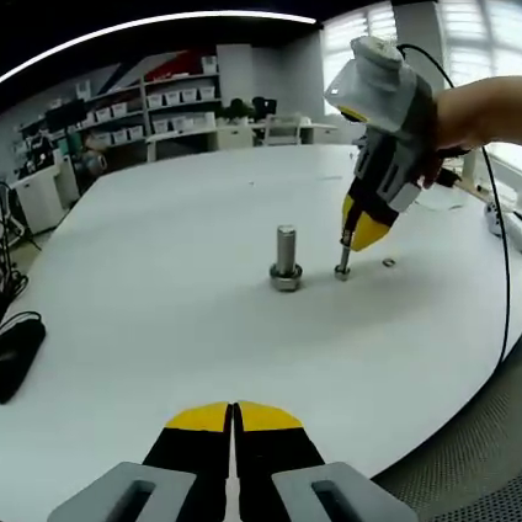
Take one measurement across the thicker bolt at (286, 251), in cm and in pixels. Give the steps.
True size ≈ 6.8 cm
Edges: (286, 225), (286, 291)
Apparent size = 291 - 225 = 66 px
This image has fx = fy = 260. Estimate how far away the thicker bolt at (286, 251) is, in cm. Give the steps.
Distance = focal length × true size / apparent size = 260 × 6.8 / 66 = 26.8 cm
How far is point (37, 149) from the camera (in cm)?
326.6
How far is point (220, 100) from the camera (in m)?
4.225
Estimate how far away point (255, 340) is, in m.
0.224
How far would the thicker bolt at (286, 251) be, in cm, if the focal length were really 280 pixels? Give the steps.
Distance = focal length × true size / apparent size = 280 × 6.8 / 66 = 28.8 cm
